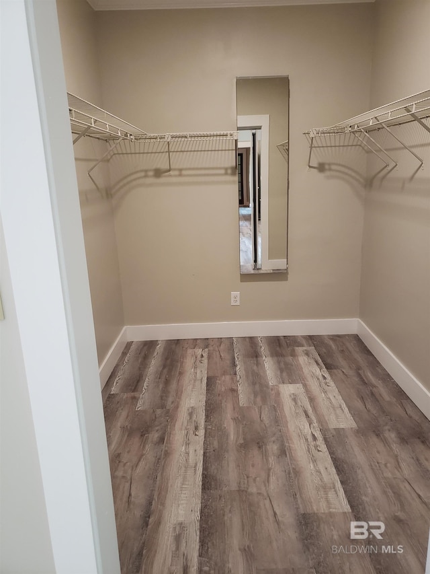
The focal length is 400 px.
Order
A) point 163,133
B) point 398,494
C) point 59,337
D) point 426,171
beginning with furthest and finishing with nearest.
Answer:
point 163,133, point 426,171, point 398,494, point 59,337

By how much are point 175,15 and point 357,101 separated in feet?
4.73

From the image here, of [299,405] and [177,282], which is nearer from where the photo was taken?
[299,405]

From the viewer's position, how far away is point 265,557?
146 centimetres

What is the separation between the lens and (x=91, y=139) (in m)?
2.63

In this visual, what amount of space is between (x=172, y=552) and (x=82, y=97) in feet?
8.13

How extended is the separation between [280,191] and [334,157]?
48cm

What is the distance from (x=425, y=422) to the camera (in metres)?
2.21

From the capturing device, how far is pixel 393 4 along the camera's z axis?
253 centimetres

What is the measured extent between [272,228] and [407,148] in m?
1.16

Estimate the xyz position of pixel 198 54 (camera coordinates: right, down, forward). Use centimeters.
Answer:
(-12, -167, 291)

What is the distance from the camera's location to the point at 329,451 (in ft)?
6.56

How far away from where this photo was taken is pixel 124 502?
173 cm

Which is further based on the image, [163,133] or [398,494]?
[163,133]

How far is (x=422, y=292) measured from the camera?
229cm

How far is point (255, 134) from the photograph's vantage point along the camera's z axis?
119 inches

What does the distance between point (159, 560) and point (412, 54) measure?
9.12 ft

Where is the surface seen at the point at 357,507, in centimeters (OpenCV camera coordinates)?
(58, 90, 165)

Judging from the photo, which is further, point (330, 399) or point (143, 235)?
point (143, 235)

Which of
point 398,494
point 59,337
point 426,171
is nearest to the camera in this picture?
point 59,337

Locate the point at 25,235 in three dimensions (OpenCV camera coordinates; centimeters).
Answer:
(-37, -10, 80)

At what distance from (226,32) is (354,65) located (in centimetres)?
95

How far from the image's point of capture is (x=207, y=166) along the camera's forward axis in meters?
3.11
